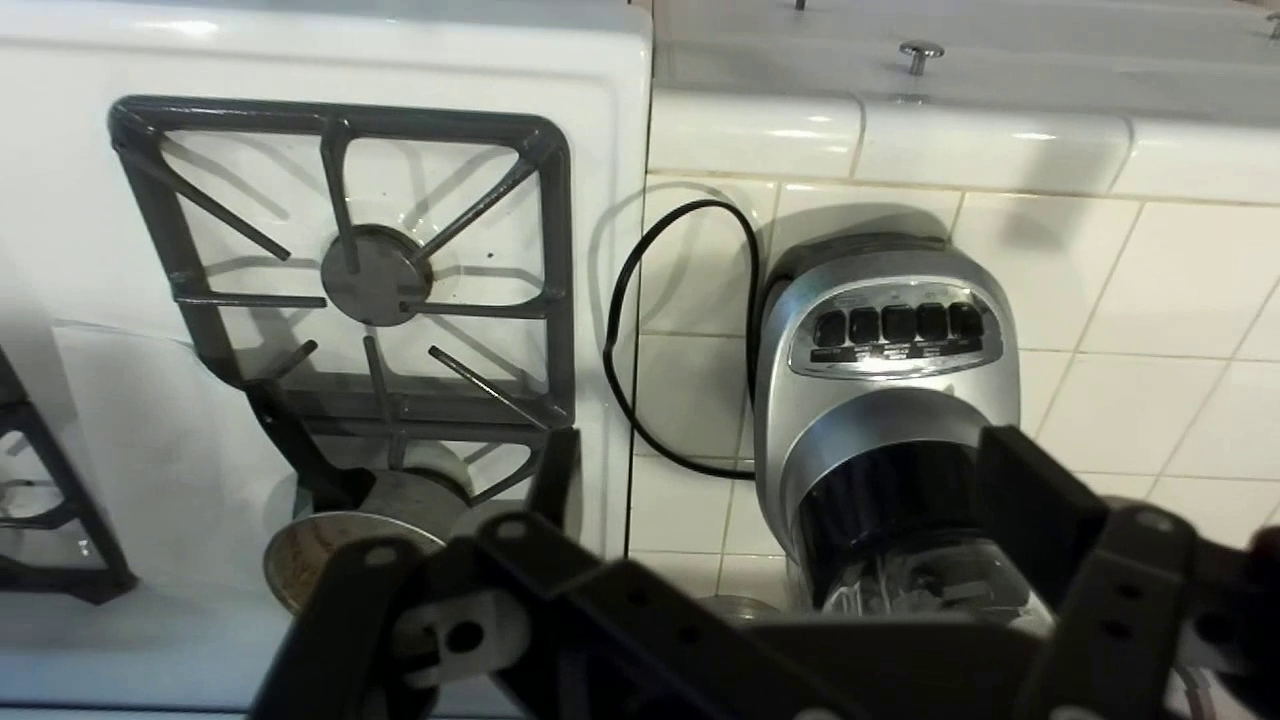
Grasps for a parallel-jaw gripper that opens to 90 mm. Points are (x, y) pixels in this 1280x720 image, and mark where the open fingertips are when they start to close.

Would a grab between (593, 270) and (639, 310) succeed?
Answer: Yes

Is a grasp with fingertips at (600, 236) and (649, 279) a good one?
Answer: Yes

